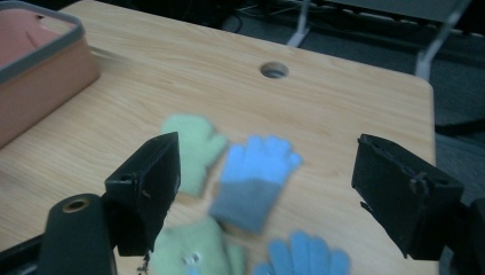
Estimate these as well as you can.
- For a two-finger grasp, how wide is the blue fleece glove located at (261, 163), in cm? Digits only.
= 7.0
